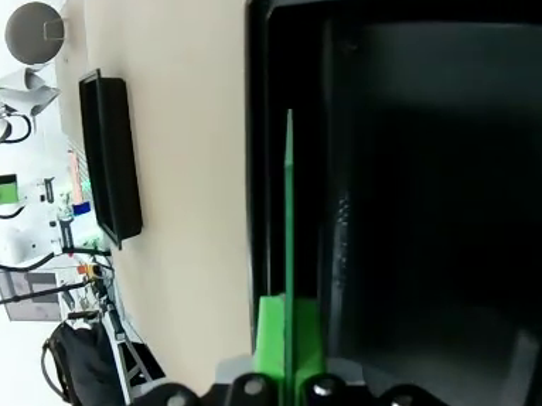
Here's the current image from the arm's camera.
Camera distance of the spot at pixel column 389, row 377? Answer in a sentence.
It's about 0.189 metres away.
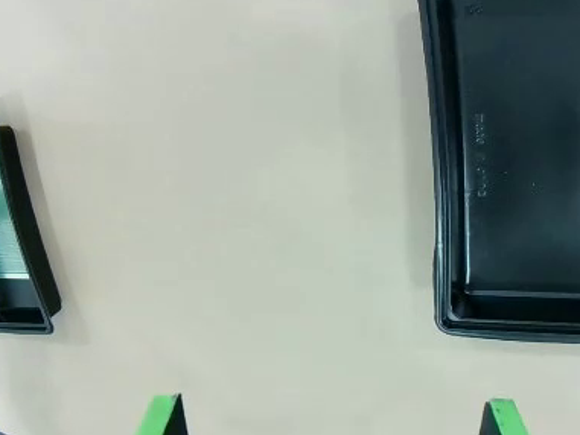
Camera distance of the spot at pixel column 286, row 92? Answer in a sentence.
It's about 0.312 metres away.
